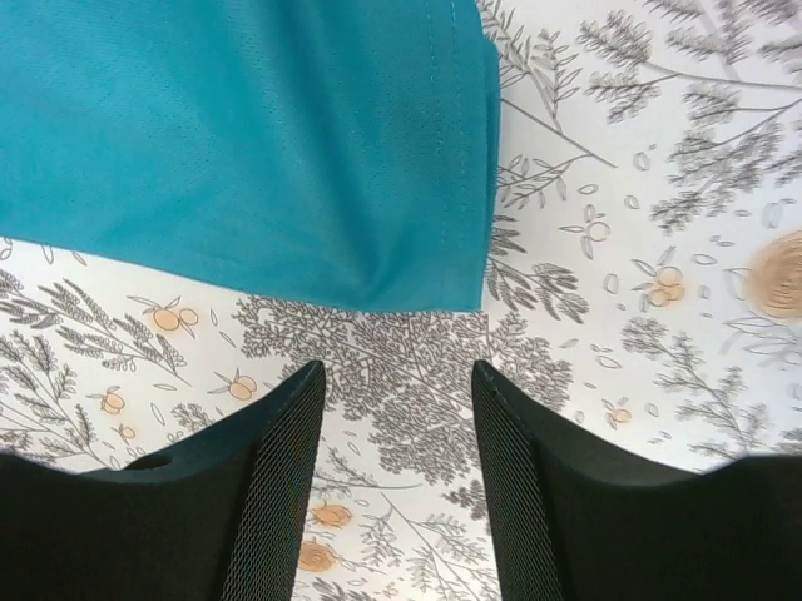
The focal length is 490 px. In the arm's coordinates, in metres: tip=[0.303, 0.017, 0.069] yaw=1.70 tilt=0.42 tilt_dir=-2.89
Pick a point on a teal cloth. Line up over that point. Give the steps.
Teal cloth: pixel (282, 149)
Spot straight below the gripper: (406, 287)
Gap right in the picture ≈ -0.046 m
Gap up in the picture ≈ 0.055 m
Picture right, in the arm's axes = (cos(yaw), sin(yaw)) = (cos(1.70), sin(1.70)) = (-0.129, 0.992)
Picture up, in the arm's axes = (-sin(yaw), cos(yaw)) = (-0.992, -0.129)
Move = gap right × picture right + gap up × picture up = -0.046 × (-0.129, 0.992) + 0.055 × (-0.992, -0.129) = (-0.049, -0.053) m
Goal = tip + move = (0.303, 0.017) + (-0.049, -0.053) = (0.254, -0.036) m
Distance to move = √((-0.049)² + (-0.053)²) = 0.072 m
Lined up already (within 0.02 m)? 0.072 ≥ 0.02, so no
